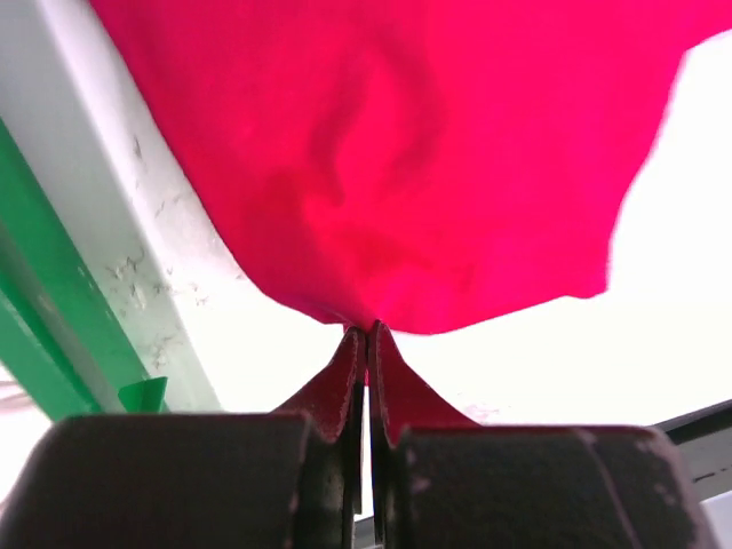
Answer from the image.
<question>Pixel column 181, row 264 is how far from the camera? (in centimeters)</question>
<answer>16.2 cm</answer>
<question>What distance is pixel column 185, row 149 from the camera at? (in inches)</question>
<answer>5.5 in</answer>
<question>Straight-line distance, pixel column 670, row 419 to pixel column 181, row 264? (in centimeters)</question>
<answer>35.1 cm</answer>
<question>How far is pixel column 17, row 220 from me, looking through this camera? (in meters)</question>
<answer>0.123 m</answer>
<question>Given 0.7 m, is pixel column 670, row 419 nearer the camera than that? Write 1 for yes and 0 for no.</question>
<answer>1</answer>
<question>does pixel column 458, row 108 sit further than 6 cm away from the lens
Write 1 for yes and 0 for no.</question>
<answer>1</answer>
